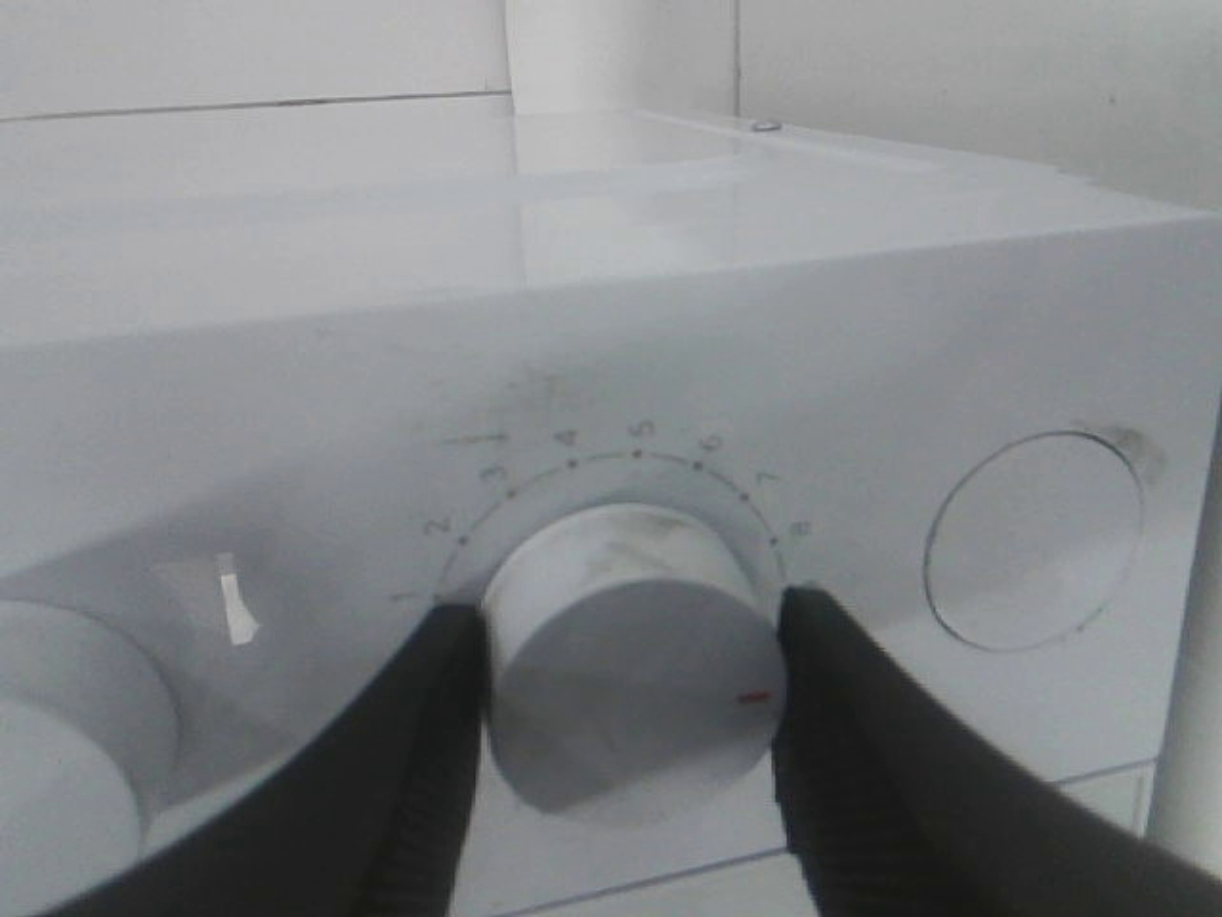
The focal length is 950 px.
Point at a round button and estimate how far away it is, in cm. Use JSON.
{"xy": [1033, 541], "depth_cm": 13.5}
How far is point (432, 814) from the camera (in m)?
0.079
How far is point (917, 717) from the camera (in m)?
0.091
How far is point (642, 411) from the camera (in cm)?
11.4
